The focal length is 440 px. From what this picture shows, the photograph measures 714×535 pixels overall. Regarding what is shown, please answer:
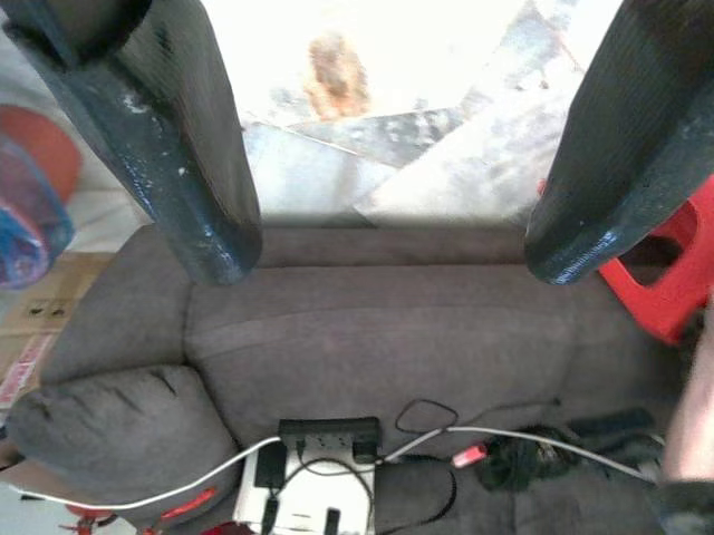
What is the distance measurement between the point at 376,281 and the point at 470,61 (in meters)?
0.447

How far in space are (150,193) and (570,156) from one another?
0.244 feet

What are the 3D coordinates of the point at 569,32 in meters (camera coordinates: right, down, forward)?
(0.375, -0.433, 0.779)

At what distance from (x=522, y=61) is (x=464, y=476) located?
0.938 metres

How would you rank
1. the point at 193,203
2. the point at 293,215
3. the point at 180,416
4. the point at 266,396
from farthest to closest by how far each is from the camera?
the point at 293,215, the point at 266,396, the point at 180,416, the point at 193,203

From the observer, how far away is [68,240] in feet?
2.765

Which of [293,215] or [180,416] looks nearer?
[180,416]

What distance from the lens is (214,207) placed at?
0.228ft

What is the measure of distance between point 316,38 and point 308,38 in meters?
0.014

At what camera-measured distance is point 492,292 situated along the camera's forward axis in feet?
2.735

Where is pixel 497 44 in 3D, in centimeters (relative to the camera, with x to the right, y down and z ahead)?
(24.8, -41.8, 79.1)

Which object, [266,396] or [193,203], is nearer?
[193,203]

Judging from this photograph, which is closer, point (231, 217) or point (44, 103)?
point (231, 217)

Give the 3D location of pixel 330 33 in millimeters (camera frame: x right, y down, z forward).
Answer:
(-52, -424, 769)

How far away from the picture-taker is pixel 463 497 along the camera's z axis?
107.5 cm

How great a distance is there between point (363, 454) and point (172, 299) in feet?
1.576

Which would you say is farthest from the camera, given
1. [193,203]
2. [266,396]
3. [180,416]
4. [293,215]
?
[293,215]

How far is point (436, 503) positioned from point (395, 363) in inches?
18.28

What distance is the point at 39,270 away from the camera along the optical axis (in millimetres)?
811

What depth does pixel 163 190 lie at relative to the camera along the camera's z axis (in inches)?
2.45

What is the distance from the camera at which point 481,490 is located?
42.86 inches

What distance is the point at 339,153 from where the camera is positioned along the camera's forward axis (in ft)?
3.121

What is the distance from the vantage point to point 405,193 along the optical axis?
1038 millimetres
